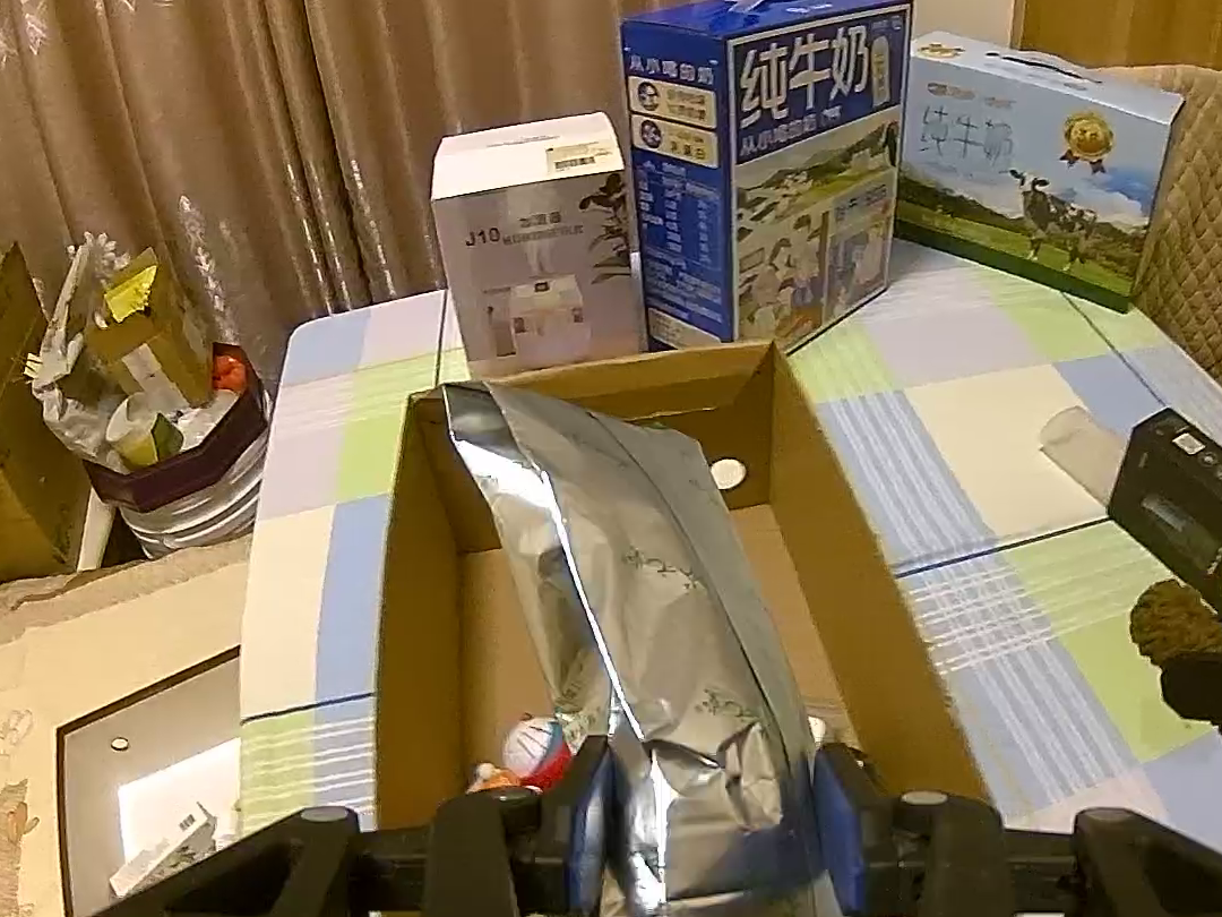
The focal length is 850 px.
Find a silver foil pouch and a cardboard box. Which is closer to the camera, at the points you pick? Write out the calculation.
Silver foil pouch: pixel (652, 631), depth ≈ 13.8 cm
Cardboard box: pixel (765, 104), depth ≈ 49.6 cm
Compare the depths: 13.8 < 49.6
Closer: silver foil pouch
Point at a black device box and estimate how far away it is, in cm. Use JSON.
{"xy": [1186, 498], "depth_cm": 47.9}
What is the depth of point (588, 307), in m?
0.603
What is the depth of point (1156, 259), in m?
0.893
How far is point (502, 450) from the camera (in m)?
0.150
